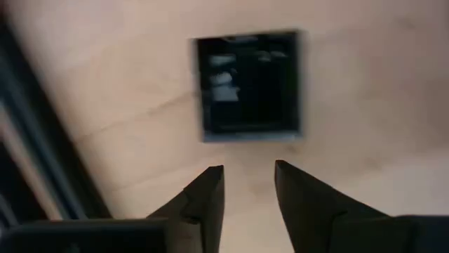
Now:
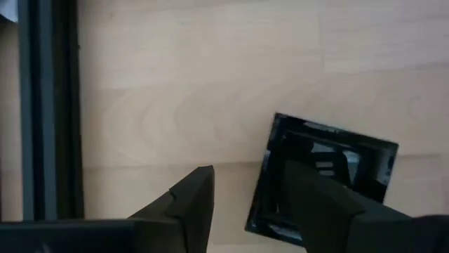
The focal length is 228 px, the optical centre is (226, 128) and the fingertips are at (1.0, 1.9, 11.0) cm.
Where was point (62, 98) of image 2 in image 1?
[31, 89]
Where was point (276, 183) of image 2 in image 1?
[213, 100]
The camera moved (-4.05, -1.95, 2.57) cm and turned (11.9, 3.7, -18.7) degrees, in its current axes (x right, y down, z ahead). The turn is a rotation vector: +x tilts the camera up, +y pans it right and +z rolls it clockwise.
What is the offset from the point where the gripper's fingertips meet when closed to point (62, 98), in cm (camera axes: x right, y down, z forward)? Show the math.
Same point in image 1: (31, 89)
Lens distortion: small
Without the rotation = (31, 89) rotated by (-11.9, -3.7, 18.7) degrees = (29, 72)
Disparity in x = 29 - 62 = -33 px
Pixels from centre = 29 - 226 = -197 px
Depth = (focal length * move right - pixels from centre * move ahead) / disparity = (228 * (-4.05) - (-197) * 2.57) / (-33) = (-923.4 - (-506.29)) / (-33) = -417.11 / (-33) = 12.6 cm
Right of the camera = (x - centre x) * depth / focal length = (62 - 226) * 12.6 / 228 = -9.1 cm
Down from the camera = (y - centre y) * depth / focal length = (98 - 128) * 12.6 / 228 = -1.7 cm
Offset = (right, down, depth) - fingertips = (-9.1, -1.7, 12.6) - (1.0, 1.9, 11.0) = (-10.1, -3.6, 1.6) cm
If I closed now, would that point be between the fingertips? no
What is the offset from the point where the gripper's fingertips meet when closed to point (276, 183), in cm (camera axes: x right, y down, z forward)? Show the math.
Same point in image 1: (213, 100)
Lens distortion: small
Without the rotation = (213, 100) rotated by (-11.9, -3.7, 18.7) degrees = (200, 142)
Disparity in x = 200 - 276 = -76 px
Pixels from centre = 200 - 226 = -26 px
Depth = (focal length * move right - pixels from centre * move ahead) / disparity = (228 * (-4.05) - (-26) * 2.57) / (-76) = (-923.4 - (-66.82)) / (-76) = -856.58 / (-76) = 11.3 cm
Right of the camera = (x - centre x) * depth / focal length = (276 - 226) * 11.3 / 228 = 2.5 cm
Down from the camera = (y - centre y) * depth / focal length = (183 - 128) * 11.3 / 228 = 2.7 cm
Offset = (right, down, depth) - fingertips = (2.5, 2.7, 11.3) - (1.0, 1.9, 11.0) = (1.5, 0.8, 0.3) cm
If I closed now, would that point be between the fingertips? yes
